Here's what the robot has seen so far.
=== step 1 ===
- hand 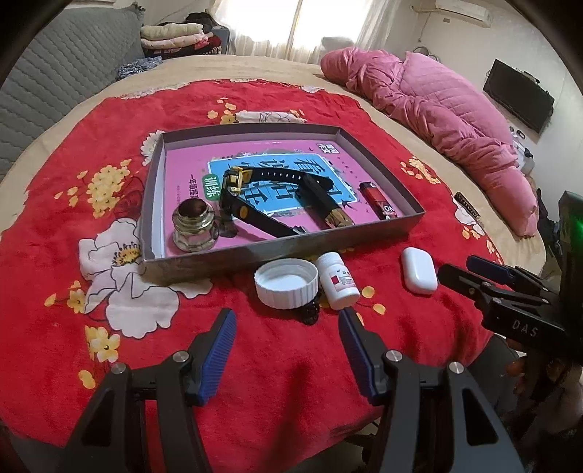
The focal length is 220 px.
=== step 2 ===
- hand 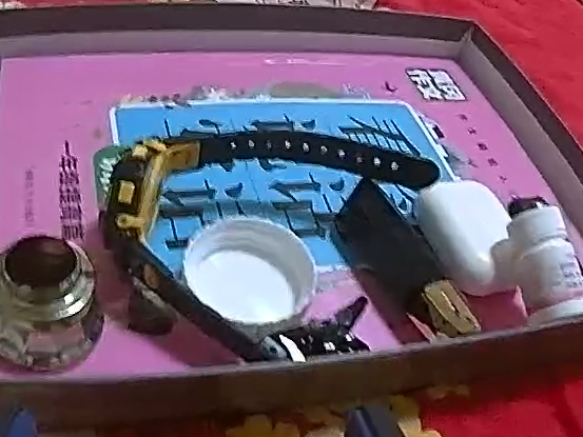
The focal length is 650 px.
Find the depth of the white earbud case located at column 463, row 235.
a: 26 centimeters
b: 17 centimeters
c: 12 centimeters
a

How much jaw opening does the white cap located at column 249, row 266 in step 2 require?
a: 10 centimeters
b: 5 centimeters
b

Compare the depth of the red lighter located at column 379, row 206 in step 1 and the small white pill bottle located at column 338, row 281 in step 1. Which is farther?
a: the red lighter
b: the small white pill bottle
a

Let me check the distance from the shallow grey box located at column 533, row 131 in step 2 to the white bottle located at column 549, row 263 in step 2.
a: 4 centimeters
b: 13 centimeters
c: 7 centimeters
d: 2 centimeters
b

